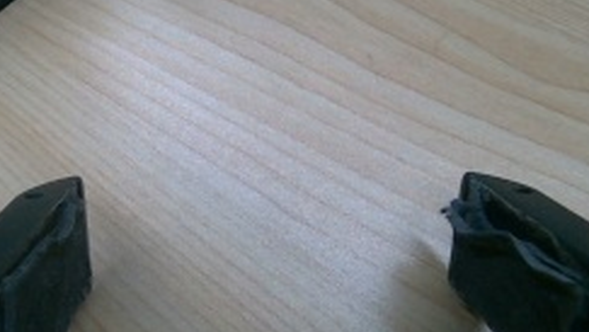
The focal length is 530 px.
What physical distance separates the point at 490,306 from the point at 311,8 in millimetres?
92

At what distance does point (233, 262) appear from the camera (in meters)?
0.105

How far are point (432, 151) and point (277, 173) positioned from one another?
0.118 ft

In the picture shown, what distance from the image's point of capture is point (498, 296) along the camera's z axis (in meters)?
0.080

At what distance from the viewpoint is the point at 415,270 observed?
0.109 meters

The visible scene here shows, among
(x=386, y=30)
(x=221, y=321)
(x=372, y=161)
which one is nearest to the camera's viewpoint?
(x=221, y=321)

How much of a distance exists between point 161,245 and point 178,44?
55mm

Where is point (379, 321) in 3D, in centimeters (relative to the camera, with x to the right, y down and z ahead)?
(1.6, 3.0, 10.3)

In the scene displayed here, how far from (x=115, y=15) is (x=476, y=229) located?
10.3 centimetres

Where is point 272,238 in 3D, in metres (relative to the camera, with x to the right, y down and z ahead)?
(-0.005, 0.015, 0.109)

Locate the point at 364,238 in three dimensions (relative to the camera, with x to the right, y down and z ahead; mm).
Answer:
(14, 15, 112)

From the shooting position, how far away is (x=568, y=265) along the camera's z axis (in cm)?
7.1

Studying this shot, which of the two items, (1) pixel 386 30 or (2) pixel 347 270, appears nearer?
(2) pixel 347 270

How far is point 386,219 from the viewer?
0.375ft

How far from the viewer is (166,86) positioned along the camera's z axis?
0.126 meters

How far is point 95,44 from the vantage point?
0.426 feet

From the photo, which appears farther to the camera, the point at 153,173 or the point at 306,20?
the point at 306,20

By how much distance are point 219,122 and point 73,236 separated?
5.2 cm

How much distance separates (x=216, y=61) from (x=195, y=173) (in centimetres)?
3.2

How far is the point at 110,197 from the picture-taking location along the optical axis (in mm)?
109

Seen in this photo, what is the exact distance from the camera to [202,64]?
0.130 m

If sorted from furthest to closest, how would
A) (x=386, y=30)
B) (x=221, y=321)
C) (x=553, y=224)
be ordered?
(x=386, y=30) > (x=221, y=321) > (x=553, y=224)

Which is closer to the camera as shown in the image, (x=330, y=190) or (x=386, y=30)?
(x=330, y=190)
